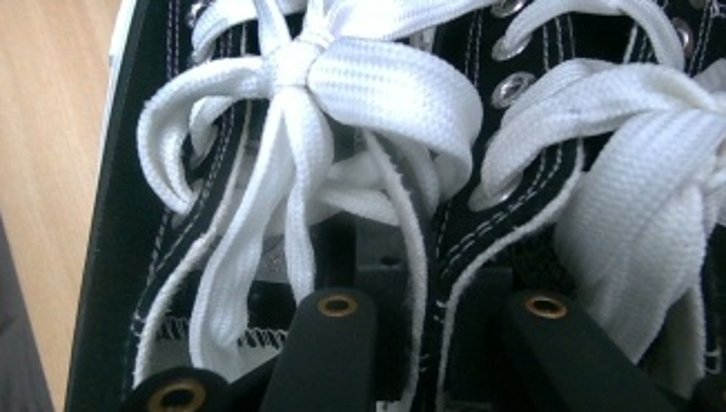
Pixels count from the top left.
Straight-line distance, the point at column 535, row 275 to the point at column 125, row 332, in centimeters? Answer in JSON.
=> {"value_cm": 8.8}
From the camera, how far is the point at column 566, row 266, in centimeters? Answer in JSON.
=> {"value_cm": 9.0}
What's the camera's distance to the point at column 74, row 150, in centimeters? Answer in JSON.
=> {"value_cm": 27.9}
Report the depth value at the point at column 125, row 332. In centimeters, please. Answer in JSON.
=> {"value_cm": 10.6}
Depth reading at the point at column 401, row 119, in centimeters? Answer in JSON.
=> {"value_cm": 8.3}
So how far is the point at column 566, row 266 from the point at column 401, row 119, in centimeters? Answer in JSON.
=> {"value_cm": 4.1}
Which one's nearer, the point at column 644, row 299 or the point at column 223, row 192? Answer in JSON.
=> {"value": "point at column 644, row 299"}
